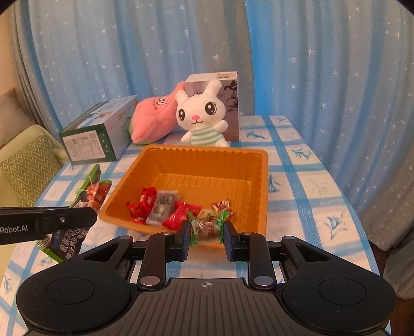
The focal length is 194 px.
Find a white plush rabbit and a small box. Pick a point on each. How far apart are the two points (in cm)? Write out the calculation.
White plush rabbit: pixel (201, 116), depth ≈ 41.9 cm
Small box: pixel (228, 103), depth ≈ 46.6 cm
Difference in the image plane ≈ 8.3 cm
Depth difference = 46.6 - 41.9 = 4.7 cm
Total distance = √(difference in the image plane² + depth difference²) = √(8.3² + 4.7²) = 9.5 cm
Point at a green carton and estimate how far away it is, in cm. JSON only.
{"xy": [98, 134], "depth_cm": 47.3}
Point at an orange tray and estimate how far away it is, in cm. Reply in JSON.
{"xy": [207, 153], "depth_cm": 39.4}
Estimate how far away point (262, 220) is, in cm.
25.8
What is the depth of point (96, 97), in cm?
81.2
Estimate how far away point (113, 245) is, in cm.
8.1
